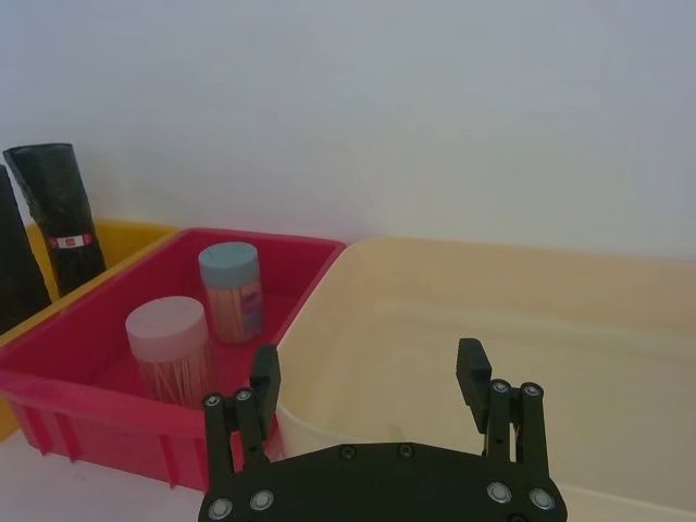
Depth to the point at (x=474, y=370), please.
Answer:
Roughly 15.3cm.
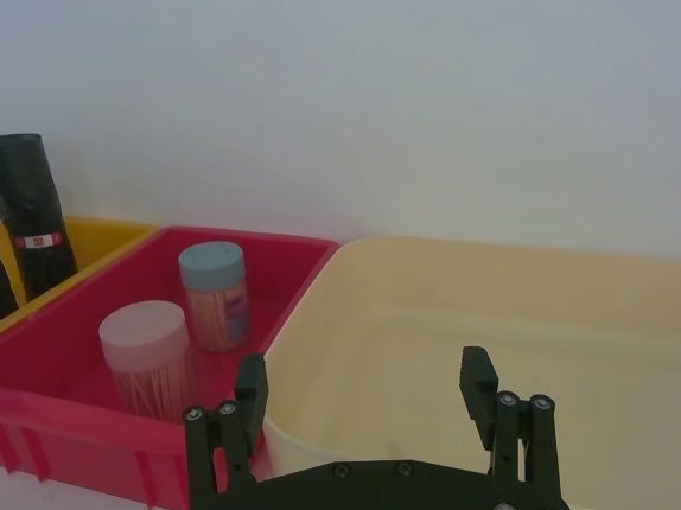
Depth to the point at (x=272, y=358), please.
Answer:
Roughly 25.0cm.
